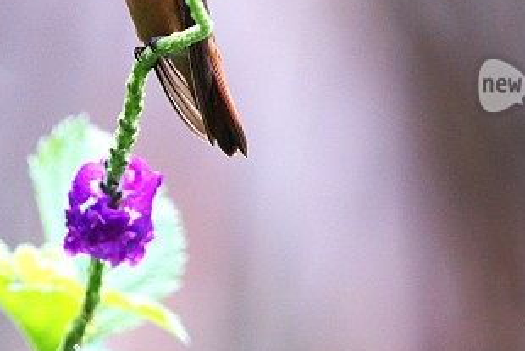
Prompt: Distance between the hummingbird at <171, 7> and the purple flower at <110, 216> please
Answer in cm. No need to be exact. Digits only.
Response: 12

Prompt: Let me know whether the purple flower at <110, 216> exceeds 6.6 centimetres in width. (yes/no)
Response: No

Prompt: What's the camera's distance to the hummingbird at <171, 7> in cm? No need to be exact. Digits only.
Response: 75

